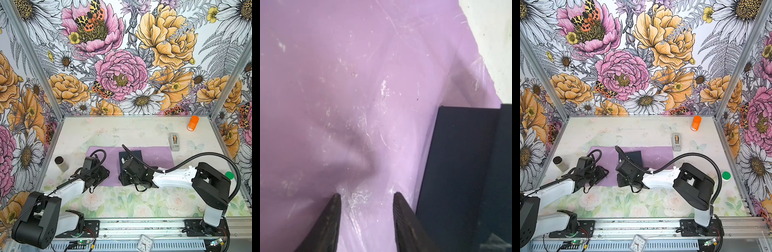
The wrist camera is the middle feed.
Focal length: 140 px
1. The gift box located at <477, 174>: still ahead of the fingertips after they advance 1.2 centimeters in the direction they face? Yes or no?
yes
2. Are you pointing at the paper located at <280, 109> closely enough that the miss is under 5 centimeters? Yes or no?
no
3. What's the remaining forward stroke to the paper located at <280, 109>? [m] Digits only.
0.006
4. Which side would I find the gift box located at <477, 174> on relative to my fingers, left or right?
right
